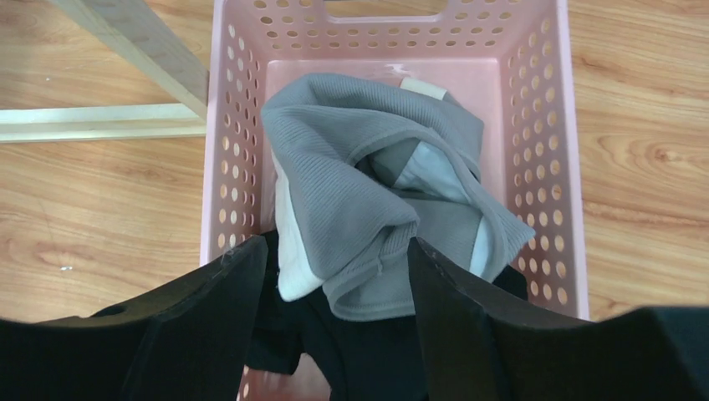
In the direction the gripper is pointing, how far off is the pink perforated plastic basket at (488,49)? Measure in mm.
184 mm.
